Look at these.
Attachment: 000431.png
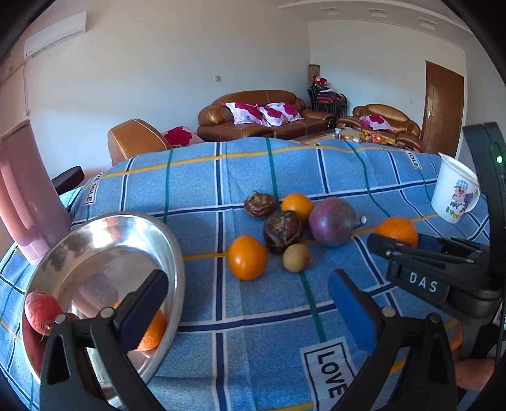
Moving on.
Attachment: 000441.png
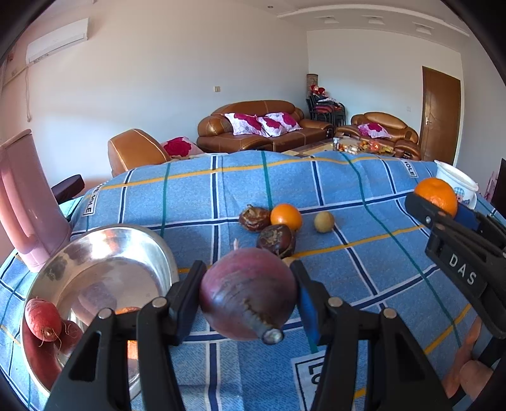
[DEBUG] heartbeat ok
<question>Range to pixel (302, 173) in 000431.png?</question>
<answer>about 27 cm</answer>
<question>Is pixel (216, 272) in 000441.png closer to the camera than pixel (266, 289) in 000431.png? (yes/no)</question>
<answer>yes</answer>
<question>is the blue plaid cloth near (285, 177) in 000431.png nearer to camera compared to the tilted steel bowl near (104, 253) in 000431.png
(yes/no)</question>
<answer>no</answer>
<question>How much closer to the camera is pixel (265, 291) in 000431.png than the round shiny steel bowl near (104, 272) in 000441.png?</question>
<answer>3 cm</answer>
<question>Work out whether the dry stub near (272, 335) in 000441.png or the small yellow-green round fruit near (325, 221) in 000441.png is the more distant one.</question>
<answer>the small yellow-green round fruit</answer>
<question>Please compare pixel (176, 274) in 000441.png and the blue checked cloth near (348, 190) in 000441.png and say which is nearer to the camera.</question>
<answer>pixel (176, 274) in 000441.png</answer>
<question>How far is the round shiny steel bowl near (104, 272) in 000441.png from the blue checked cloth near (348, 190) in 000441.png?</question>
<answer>about 37 cm</answer>
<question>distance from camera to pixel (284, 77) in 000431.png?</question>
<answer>about 295 cm</answer>
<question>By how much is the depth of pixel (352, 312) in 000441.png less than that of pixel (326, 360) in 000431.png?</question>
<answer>4 cm</answer>
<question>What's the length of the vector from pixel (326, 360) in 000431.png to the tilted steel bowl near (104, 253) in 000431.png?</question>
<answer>about 27 cm</answer>
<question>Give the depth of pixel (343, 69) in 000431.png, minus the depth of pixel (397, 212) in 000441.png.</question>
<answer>254 cm</answer>
